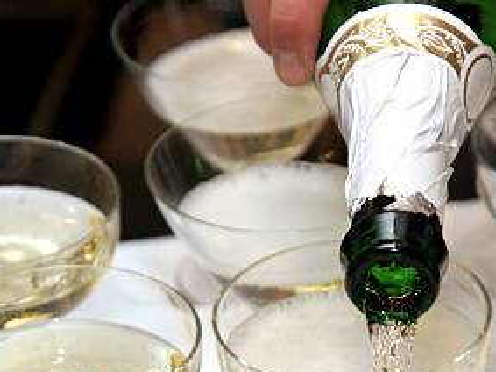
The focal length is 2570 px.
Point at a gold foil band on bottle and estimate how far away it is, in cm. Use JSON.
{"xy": [398, 39], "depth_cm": 78.7}
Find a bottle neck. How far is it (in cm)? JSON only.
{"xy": [400, 132], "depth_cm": 76.7}
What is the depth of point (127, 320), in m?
0.92
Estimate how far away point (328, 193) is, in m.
0.97
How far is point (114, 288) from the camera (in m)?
0.92
